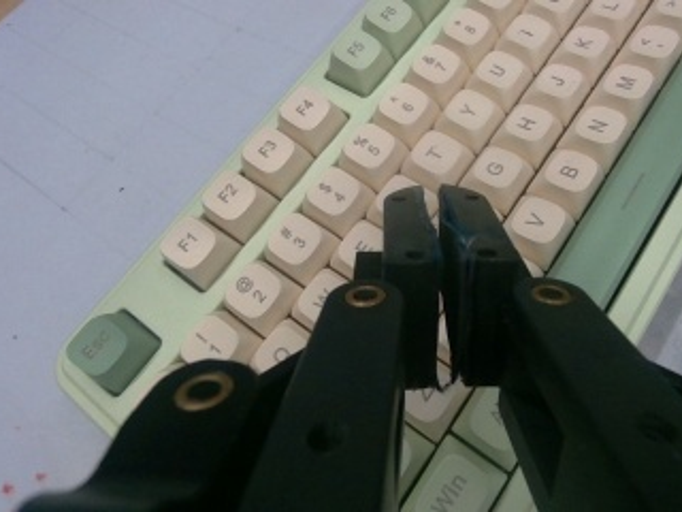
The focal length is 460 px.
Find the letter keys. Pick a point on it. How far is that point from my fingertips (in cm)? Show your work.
Where the fingertips would meet: at (427, 236), depth ≈ 10.8 cm
Letter keys: at (489, 114), depth ≈ 14.8 cm
Forward = object depth − fingertip depth = 14.8 − 10.8 = 4.0 cm
Right of the fingertips ≈ 2.1 cm
Down from the fingertips ≈ -4.1 cm
Straight-line distance = √(forward² + right² + down²) = √(4.0² + 2.1² + (-4.1)²) = 6.1 cm
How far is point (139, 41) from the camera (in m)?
0.245
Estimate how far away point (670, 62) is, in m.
0.148
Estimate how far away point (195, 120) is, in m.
0.214
